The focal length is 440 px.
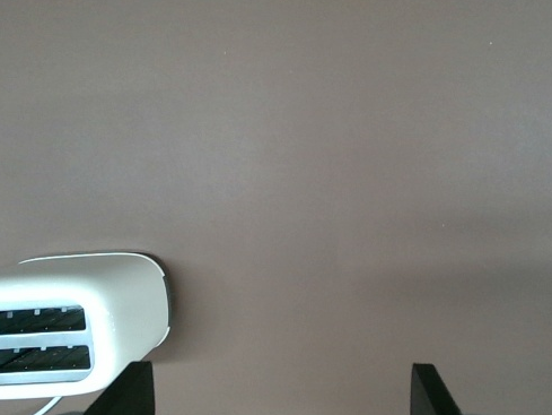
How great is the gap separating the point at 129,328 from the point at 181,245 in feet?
0.472

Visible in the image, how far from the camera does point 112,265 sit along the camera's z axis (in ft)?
1.807

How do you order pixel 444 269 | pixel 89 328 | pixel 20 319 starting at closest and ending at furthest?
pixel 89 328 → pixel 20 319 → pixel 444 269

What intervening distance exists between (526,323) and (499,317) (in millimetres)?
38

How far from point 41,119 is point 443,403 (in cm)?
64.5

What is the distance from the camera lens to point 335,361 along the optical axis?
0.591 metres

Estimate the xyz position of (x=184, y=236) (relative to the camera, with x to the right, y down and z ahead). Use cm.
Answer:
(-12.4, 4.1, 60.6)

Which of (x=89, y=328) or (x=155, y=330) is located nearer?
(x=89, y=328)

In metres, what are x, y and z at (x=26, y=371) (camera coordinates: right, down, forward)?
(-0.273, 0.180, 0.492)

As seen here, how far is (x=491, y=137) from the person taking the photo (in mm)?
554

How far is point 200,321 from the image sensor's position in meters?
0.609

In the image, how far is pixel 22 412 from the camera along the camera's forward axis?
2.114 ft

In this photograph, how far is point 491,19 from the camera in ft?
1.797

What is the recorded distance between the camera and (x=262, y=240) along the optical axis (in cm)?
59.4

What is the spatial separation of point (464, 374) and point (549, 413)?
129 millimetres

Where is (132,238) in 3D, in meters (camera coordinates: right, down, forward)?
(-0.195, 0.042, 0.614)

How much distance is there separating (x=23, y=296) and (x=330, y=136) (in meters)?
0.401

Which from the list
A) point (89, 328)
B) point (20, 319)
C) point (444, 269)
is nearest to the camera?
point (89, 328)

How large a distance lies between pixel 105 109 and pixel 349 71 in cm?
32.9

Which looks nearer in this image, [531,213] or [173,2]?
[531,213]

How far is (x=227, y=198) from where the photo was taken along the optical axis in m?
0.597

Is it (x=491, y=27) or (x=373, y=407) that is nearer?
(x=491, y=27)

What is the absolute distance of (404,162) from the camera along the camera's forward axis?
1.865 ft
